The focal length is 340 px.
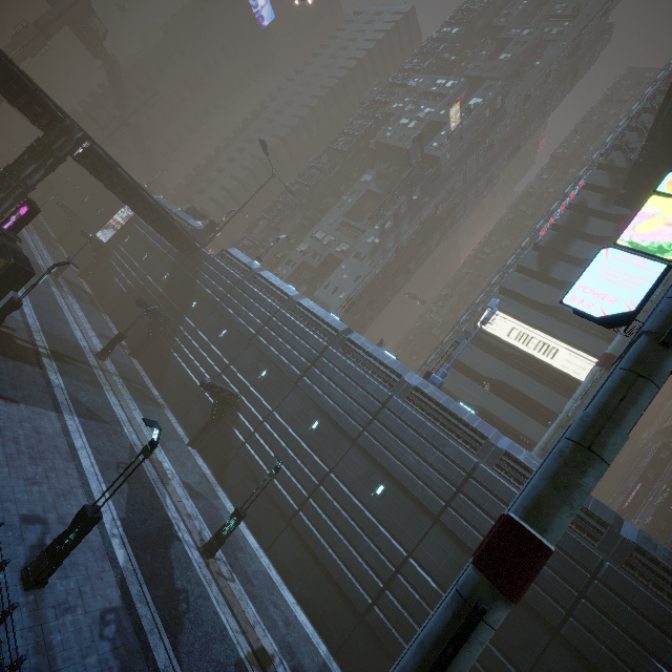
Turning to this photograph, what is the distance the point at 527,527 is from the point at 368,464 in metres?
14.7

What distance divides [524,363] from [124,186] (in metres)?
38.2

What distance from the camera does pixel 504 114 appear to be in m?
47.9

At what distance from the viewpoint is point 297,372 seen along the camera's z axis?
2417 cm

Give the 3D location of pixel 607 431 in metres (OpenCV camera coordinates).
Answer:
(4.88, 1.71, 6.04)

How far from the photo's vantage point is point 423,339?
64.9m

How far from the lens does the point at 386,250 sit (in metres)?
44.7

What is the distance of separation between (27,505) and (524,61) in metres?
73.7

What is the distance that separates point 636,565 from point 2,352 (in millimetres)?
31835

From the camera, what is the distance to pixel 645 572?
46.6ft

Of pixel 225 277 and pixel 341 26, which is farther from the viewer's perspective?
pixel 341 26

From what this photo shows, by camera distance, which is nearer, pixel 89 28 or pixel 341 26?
pixel 89 28

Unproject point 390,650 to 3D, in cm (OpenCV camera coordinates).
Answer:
(252, 1465, 1566)

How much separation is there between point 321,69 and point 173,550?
88997mm

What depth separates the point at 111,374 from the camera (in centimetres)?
2488

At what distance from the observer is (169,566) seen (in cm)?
1380

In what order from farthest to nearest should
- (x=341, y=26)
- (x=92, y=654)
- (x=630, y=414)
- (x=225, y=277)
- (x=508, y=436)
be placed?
(x=341, y=26)
(x=225, y=277)
(x=508, y=436)
(x=92, y=654)
(x=630, y=414)

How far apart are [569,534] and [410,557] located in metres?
7.43

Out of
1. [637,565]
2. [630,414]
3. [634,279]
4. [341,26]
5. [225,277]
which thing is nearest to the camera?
[630,414]

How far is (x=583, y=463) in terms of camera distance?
19.6ft

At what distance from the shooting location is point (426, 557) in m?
16.9

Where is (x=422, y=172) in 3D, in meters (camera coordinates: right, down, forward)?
(12.54, -23.63, 48.62)
